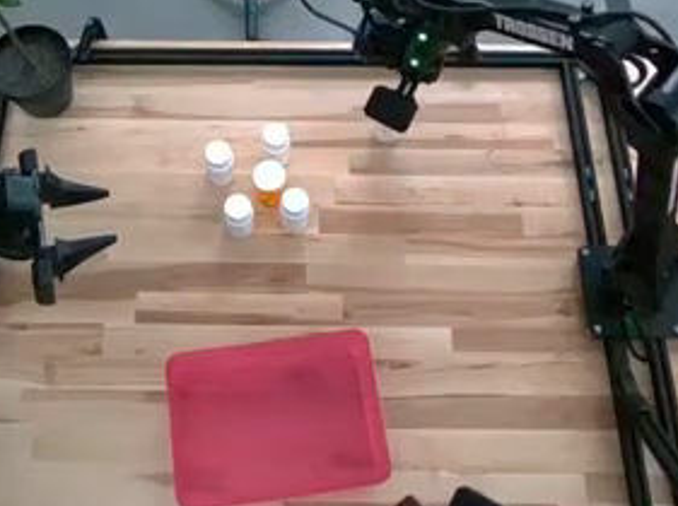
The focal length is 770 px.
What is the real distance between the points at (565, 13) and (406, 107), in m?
0.258
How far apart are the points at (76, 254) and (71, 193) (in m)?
0.088
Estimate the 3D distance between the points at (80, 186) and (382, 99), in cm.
38.8
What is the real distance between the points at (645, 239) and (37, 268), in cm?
68.7
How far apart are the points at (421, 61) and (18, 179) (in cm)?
49.3
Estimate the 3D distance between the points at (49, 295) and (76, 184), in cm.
14.3
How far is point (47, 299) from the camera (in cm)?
84.0
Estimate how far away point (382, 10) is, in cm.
91.9
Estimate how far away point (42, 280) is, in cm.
82.1
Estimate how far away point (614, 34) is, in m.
0.720
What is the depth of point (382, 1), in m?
0.909
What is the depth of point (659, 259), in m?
0.889
